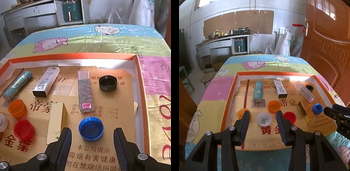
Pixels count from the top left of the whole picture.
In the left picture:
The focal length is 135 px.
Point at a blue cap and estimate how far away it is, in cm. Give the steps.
Location: (91, 128)
Edge pixels: (87, 117), (95, 141)
Apparent size = sqrt((95 - 87)**2 + (141 - 117)**2) = 25 px
Physical size ~ 3.1 cm
Distance from the camera = focal length * physical size / apparent size = 135 * 3.1 / 25 = 16.7 cm
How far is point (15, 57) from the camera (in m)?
0.361
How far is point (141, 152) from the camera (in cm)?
13.8
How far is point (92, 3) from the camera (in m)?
1.538
